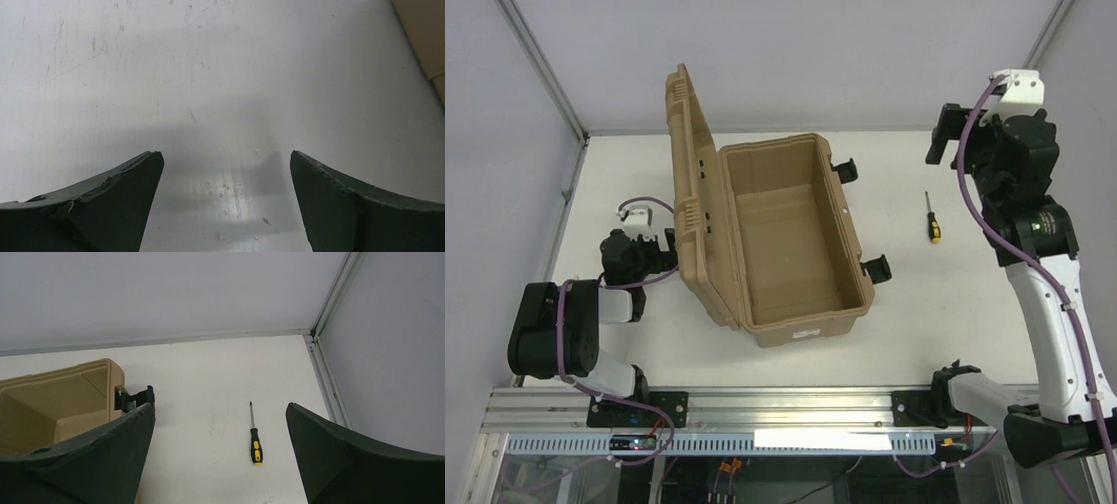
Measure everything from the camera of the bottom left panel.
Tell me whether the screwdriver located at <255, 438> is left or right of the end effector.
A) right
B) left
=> A
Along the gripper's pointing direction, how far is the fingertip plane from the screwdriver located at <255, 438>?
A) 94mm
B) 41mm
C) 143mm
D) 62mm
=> C
